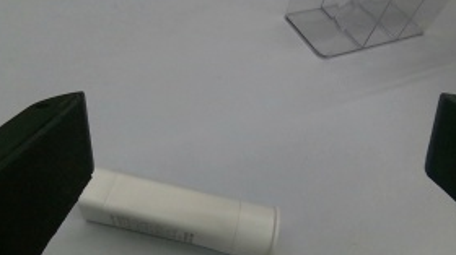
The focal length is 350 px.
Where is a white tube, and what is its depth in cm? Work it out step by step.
Position in the image: (179, 215)
Endpoints: (173, 240), (185, 189)
Span in the image = √((185 - 173)² + (240 - 189)²) = 52 px
True span ≈ 2.3 cm
Distance = focal length · true span / span in the image = 350 · 2.3 / 52 = 15.5 cm
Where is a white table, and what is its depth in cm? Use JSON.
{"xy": [137, 30], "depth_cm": 25.9}
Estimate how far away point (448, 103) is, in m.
0.086
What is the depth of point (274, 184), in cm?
19.8
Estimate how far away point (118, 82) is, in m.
0.225
